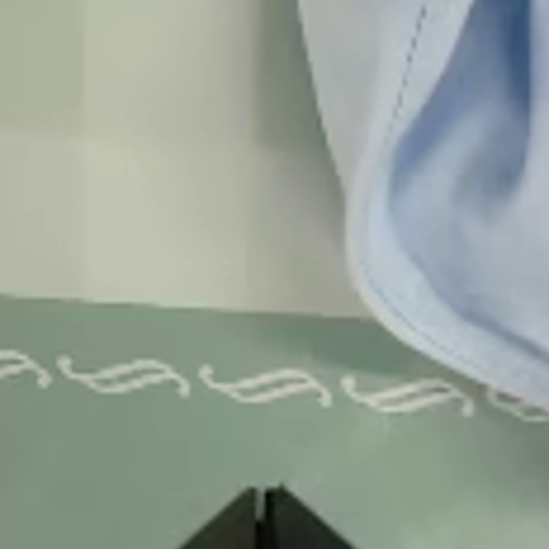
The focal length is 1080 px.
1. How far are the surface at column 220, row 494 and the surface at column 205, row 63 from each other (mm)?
About 112 mm.
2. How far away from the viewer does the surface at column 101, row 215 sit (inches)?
About 10.7 in.
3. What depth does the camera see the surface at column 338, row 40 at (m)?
About 0.256 m.
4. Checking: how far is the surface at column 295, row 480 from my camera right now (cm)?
About 28.6 cm.
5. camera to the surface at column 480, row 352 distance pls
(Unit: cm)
About 27.5 cm.
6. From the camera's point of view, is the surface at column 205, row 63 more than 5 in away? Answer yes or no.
Yes.
